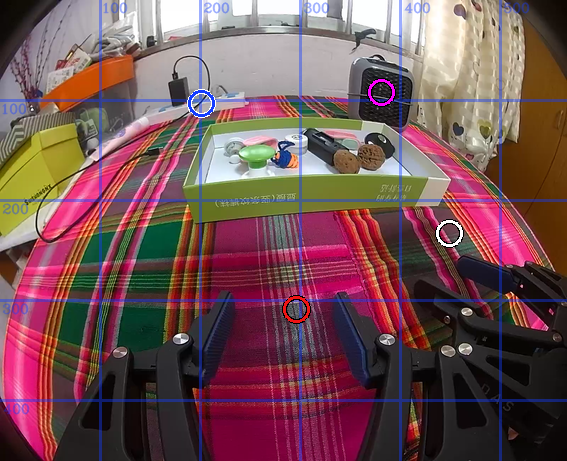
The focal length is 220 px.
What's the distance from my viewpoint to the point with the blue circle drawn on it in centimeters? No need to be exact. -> 38
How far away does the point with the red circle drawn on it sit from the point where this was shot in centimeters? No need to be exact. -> 12
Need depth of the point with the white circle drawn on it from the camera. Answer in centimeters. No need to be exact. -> 16
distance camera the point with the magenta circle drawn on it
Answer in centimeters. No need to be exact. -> 27
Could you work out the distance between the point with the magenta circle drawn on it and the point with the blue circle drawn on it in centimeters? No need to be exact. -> 36
